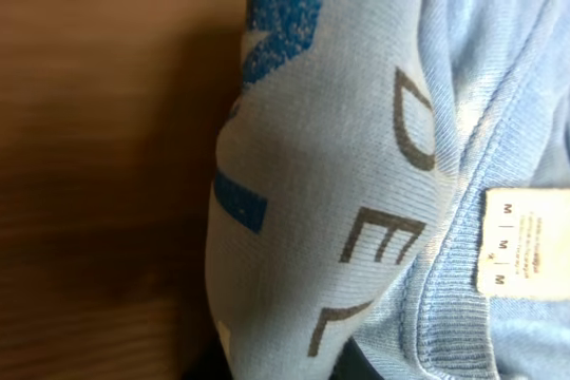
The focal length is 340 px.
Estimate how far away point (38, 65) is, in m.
0.106
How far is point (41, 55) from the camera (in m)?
0.106
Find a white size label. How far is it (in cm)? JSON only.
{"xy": [542, 245], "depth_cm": 15.0}
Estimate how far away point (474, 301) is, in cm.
14.3
